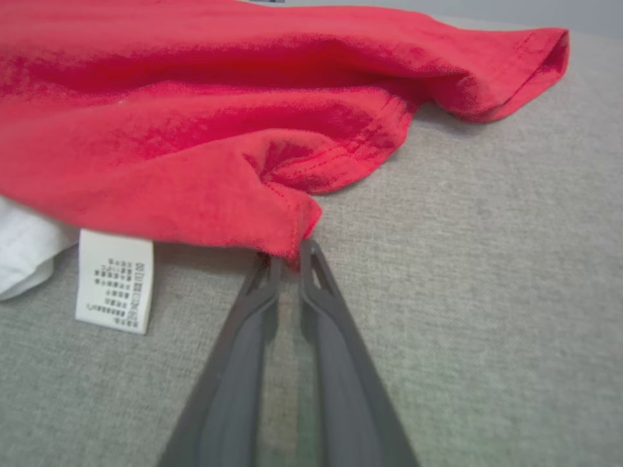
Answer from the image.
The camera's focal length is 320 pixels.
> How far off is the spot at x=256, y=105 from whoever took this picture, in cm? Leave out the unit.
12.5
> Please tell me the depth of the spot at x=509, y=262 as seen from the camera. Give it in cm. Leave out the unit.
11.7
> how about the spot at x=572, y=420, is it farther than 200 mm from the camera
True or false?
false
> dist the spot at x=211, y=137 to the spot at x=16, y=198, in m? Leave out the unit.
0.068
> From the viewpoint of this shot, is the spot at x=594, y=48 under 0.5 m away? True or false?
true
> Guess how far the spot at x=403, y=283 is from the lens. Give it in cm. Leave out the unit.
11.0
